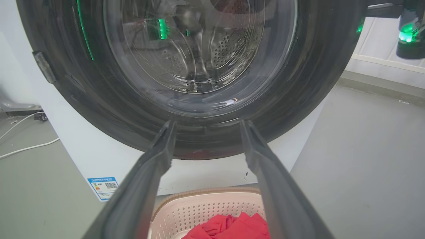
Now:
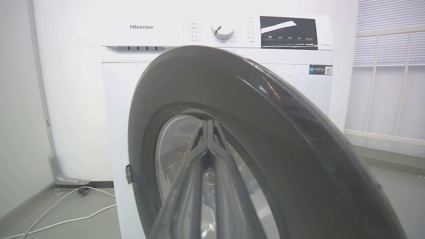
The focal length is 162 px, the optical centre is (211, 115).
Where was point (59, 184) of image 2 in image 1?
[9, 111]
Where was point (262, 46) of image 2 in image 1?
out of view
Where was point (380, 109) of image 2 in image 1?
[382, 28]
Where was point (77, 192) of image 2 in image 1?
[33, 118]
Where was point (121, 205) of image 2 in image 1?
[53, 119]
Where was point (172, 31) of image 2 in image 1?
out of view
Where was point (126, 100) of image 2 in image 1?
out of view
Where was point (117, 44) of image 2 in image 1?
out of view
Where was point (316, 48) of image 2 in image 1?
out of view
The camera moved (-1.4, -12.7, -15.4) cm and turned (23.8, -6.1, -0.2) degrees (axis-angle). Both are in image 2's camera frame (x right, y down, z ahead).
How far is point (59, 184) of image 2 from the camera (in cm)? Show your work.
Same point in image 1: (9, 111)
Lens distortion: too large to triangulate
Depth ≈ 100.9 cm
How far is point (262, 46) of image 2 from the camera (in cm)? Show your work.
Same point in image 1: out of view, so can't triangulate
Depth ≈ 42.2 cm
